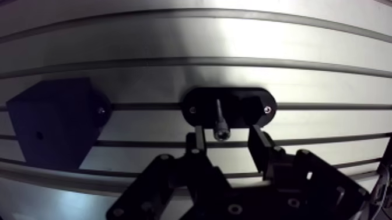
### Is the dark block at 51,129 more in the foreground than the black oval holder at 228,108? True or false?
True

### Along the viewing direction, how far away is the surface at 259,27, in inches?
About 8.2 in

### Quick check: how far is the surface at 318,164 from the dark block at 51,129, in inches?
About 8.5 in

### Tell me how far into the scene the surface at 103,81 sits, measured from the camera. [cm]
About 23.5 cm

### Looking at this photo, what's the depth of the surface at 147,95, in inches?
About 9.5 in

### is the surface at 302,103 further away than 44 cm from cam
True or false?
False

